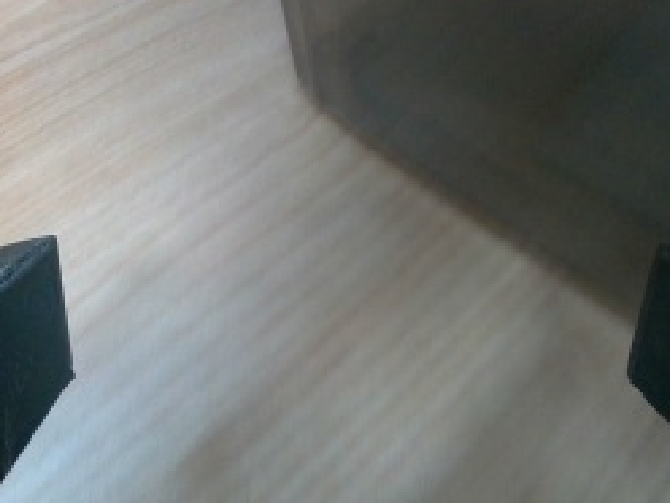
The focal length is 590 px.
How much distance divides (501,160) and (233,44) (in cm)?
9.6

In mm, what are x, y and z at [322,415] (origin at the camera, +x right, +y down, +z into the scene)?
(-3, 35, 127)

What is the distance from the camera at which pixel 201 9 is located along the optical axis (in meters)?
0.183

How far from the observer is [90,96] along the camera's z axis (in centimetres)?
16.7

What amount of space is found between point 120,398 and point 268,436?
0.034 meters

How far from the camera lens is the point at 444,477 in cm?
12.2

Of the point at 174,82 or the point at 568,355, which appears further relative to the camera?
the point at 174,82

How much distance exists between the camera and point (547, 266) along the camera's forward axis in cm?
14.4

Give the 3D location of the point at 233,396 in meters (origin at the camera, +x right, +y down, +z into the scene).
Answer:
(-0.023, 0.032, 0.128)

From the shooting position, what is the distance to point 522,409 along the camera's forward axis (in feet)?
0.424

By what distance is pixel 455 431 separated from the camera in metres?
0.127

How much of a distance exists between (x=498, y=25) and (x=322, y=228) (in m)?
0.068

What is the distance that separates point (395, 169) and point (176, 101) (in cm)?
6.6

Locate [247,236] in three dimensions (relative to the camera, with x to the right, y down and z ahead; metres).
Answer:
(-0.022, -0.004, 0.146)

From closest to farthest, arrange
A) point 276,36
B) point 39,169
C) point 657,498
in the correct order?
point 657,498 < point 39,169 < point 276,36

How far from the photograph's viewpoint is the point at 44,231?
14.6 cm

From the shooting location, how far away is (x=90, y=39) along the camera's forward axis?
17.7cm

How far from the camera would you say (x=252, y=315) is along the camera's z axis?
0.137 m

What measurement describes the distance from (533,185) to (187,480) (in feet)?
0.304

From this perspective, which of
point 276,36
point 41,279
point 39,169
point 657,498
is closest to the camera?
point 41,279

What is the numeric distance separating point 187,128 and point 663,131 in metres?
0.117

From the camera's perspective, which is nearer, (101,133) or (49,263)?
(49,263)

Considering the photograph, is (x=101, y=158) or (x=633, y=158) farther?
(x=101, y=158)
